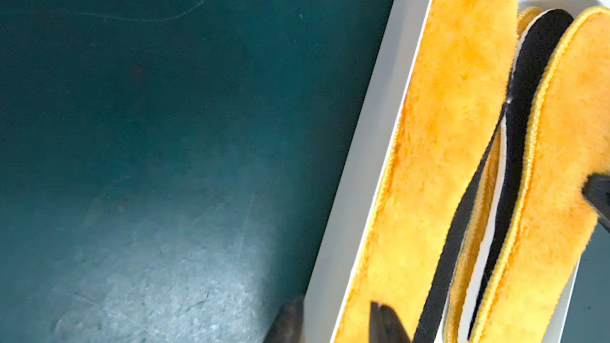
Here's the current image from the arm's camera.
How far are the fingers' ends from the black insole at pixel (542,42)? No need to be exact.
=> 19 centimetres, roughly.
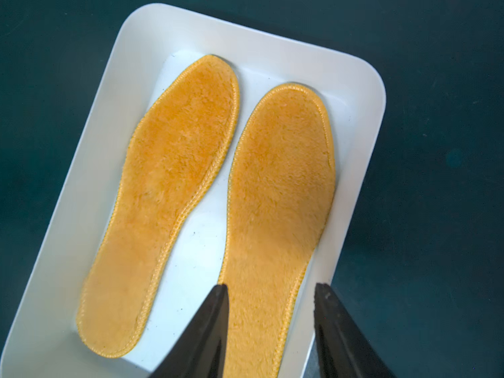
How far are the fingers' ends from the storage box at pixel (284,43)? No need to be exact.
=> 15 centimetres, roughly.
